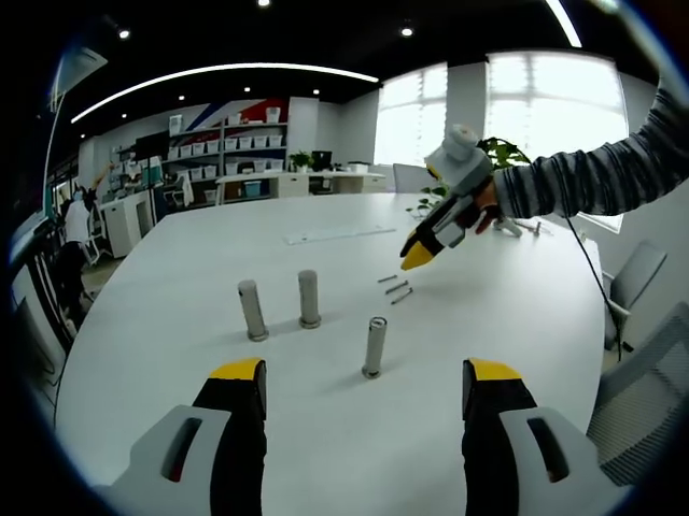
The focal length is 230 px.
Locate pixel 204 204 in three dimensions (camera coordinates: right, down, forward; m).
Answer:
(-3.252, -1.227, 3.890)

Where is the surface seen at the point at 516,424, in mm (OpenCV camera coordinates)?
(52, 53, 47)

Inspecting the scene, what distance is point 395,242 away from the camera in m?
0.526

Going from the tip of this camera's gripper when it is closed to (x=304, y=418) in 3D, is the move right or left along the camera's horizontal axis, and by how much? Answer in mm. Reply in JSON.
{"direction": "left", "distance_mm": 46}

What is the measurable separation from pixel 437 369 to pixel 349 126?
573.0 cm

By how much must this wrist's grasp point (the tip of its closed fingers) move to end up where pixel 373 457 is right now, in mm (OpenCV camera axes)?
(7, 81, 3)

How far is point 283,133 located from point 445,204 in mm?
5332

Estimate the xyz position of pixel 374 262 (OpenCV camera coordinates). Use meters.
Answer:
(0.028, 0.000, 0.417)

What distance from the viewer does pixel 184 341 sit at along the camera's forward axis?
0.192 metres

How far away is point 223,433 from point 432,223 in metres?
0.313

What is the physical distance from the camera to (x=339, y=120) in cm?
506.2

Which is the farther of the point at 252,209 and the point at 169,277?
the point at 252,209

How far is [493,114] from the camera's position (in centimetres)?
193.7

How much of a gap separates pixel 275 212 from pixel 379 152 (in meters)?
3.954

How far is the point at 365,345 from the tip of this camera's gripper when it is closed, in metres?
0.116

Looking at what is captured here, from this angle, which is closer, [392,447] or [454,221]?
[392,447]

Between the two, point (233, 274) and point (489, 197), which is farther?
point (233, 274)

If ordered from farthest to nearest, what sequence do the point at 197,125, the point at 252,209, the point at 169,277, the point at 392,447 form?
the point at 197,125, the point at 252,209, the point at 169,277, the point at 392,447

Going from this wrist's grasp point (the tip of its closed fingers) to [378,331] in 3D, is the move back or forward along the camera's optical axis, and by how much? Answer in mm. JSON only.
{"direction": "forward", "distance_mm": 52}

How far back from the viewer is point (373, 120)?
4.040 meters

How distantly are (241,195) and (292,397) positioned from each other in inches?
195.13

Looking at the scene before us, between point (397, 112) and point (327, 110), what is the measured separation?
2337mm

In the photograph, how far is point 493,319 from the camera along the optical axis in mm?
272

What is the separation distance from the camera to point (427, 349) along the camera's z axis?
0.225m

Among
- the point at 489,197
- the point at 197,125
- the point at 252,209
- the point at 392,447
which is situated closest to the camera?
the point at 392,447

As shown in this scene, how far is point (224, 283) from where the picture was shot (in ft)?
1.025

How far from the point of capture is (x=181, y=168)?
3.550 metres
